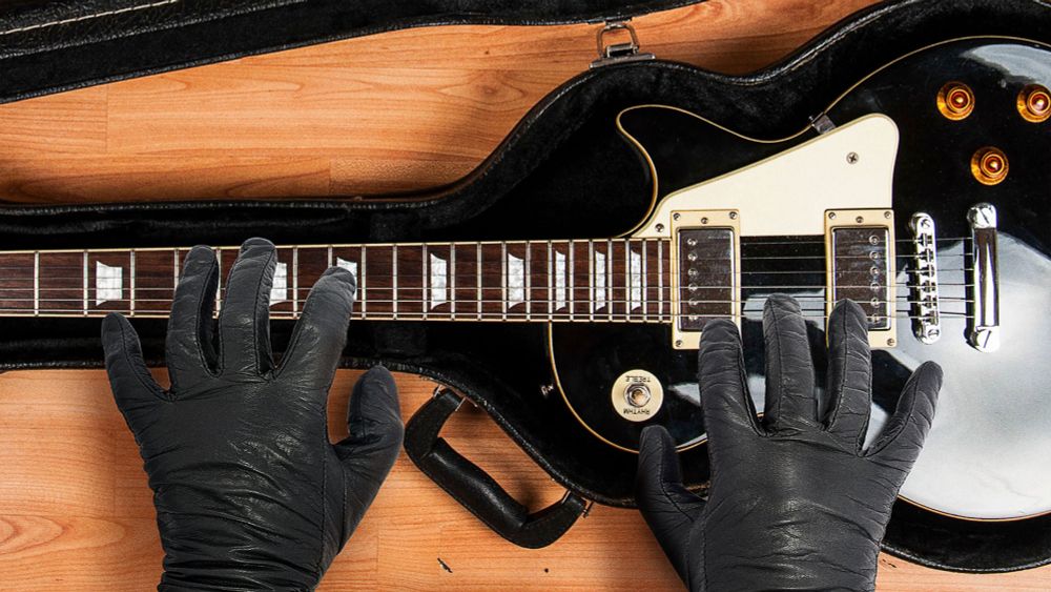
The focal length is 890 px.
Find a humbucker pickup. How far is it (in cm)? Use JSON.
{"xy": [863, 267], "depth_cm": 59.1}
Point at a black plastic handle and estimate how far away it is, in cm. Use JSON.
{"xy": [480, 481], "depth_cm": 64.9}
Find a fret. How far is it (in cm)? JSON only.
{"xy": [660, 281], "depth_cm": 60.5}
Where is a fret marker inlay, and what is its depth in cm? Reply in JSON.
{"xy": [599, 281], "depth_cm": 61.2}
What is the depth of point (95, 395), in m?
0.70
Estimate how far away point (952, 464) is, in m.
0.60
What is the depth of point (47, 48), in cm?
63.2
